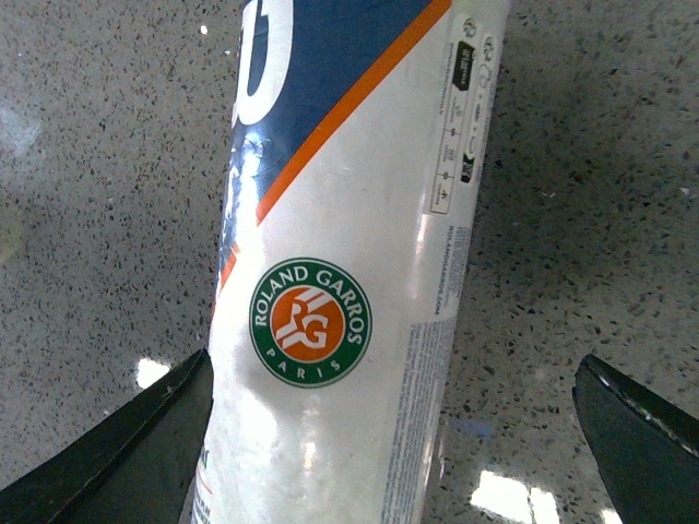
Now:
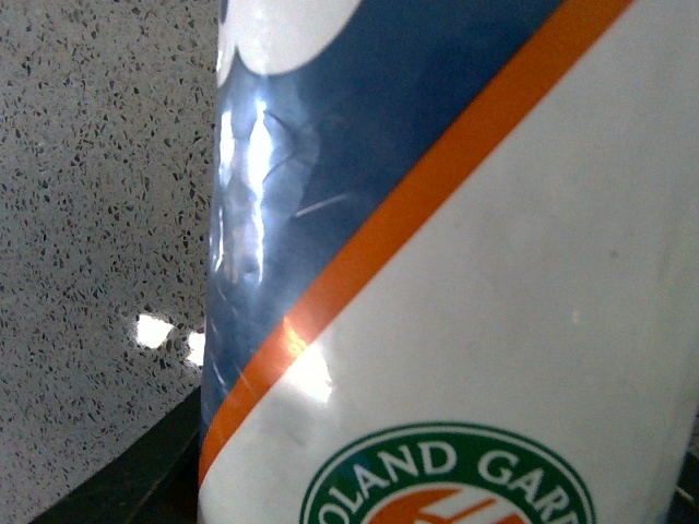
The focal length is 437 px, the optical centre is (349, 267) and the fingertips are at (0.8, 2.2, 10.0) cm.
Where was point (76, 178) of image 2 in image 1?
[135, 201]
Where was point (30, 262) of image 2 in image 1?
[95, 266]
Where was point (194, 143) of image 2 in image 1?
[223, 173]
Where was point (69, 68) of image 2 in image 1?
[134, 125]
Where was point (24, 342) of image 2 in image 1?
[86, 329]
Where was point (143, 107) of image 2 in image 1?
[187, 150]
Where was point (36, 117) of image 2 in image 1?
[107, 159]
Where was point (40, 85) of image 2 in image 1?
[112, 137]
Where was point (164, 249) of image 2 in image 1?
[199, 249]
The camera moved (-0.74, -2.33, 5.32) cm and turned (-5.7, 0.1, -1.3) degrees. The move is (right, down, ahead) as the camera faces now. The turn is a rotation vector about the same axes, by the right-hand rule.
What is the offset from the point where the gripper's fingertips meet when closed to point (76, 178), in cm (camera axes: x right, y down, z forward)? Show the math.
Match in image 1: (135, 201)
Lens distortion: small
With the camera's turn undone = (135, 201) rotated by (5.7, -0.1, 1.3) degrees = (132, 151)
Disparity in x = 132 - 76 = 56 px
Pixels from centre = 132 - 349 = -217 px
Depth = (focal length × move right - pixels from centre × move ahead) / disparity = (437 × (-0.74) - (-217) × 5.32) / 56 = (-323.38 - (-1154.44)) / 56 = 831.06 / 56 = 14.8 cm
Right of the camera ≈ -9.4 cm
Down from the camera ≈ -3.1 cm
Offset = (right, down, depth) - fingertips = (-9.4, -3.1, 14.8) - (0.8, 2.2, 10.0) = (-10.2, -5.3, 4.8) cm
Is that point where the fingertips would close? no
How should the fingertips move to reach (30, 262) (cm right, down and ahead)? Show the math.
Match in image 1: (95, 266)
Lens distortion: small
With the camera's turn undone = (95, 266) rotated by (5.7, -0.1, 1.3) degrees = (93, 217)
Disparity in x = 93 - 30 = 63 px
Pixels from centre = 93 - 349 = -256 px
Depth = (focal length × move right - pixels from centre × move ahead) / disparity = (437 × (-0.74) - (-256) × 5.32) / 63 = (-323.38 - (-1361.92)) / 63 = 1038.54 / 63 = 16.5 cm
Right of the camera ≈ -12.3 cm
Down from the camera ≈ -0.2 cm
Offset = (right, down, depth) - fingertips = (-12.3, -0.2, 16.5) - (0.8, 2.2, 10.0) = (-13.1, -2.4, 6.5) cm
Is that point where the fingertips would close? no
